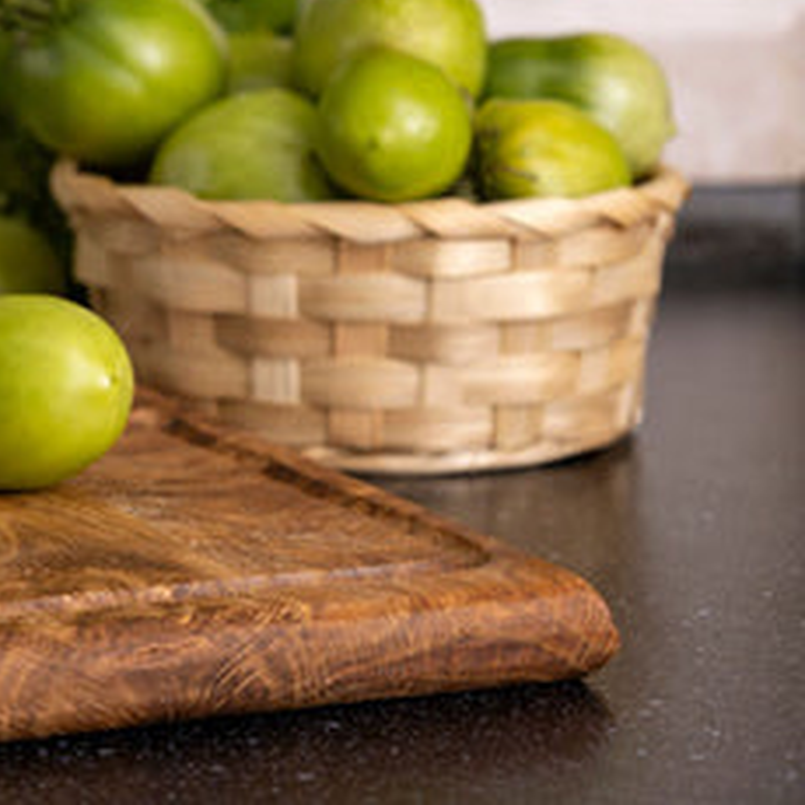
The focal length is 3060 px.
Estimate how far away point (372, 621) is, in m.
0.641
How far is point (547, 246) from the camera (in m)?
0.810
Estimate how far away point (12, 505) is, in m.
0.722
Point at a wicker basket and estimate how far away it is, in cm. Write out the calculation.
Pixel: (383, 316)
Edge pixels: (82, 281), (642, 337)
Size in the image = sqrt((642 - 82)^2 + (337 - 281)^2) = 563 px
Real size ≈ 15.0 cm
Depth = focal length * real size / size in the image = 3060 * 15.0 / 563 = 81.5 cm
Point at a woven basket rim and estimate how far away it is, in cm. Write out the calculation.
Pixel: (369, 215)
Edge pixels: (54, 194), (677, 208)
Size in the image = sqrt((677 - 54)^2 + (208 - 194)^2) = 623 px
Real size ≈ 16.3 cm
Depth = focal length * real size / size in the image = 3060 * 16.3 / 623 = 80.1 cm
